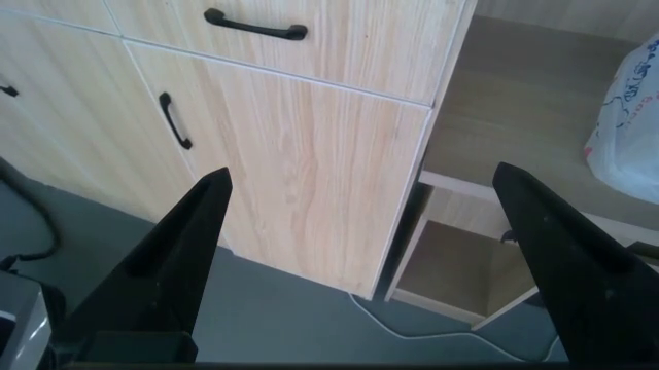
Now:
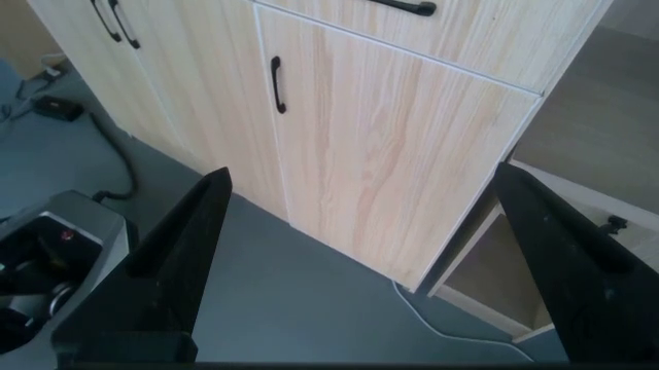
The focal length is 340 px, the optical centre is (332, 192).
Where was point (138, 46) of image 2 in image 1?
[16, 93]
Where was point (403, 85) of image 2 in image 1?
[298, 110]
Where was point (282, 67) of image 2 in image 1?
[174, 102]
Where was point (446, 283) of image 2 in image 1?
[398, 286]
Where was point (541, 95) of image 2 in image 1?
[431, 106]
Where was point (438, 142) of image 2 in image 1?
[349, 161]
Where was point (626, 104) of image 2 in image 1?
[525, 94]
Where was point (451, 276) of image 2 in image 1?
[401, 280]
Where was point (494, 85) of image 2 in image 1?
[386, 101]
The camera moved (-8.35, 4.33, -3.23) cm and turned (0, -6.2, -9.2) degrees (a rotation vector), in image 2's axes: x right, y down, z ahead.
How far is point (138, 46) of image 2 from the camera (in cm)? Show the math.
Match in image 1: (16, 93)
Lens distortion: too large to triangulate
Depth ≈ 82.0 cm
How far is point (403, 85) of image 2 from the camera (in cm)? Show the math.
Match in image 1: (298, 110)
Lens distortion: small
Corrected for the turn = (298, 110) rotated by (0, 6.2, 9.2) degrees = (348, 109)
Shift in x = 348 - 403 = -55 px
Pixels from centre = 348 - 332 = 16 px
Depth = (focal length * move right - pixels from centre * move ahead) / shift = (340 * (-8.35) - 16 * (-3.23)) / (-55) = (-2839 - (-51.68)) / (-55) = -2787.32 / (-55) = 50.7 cm
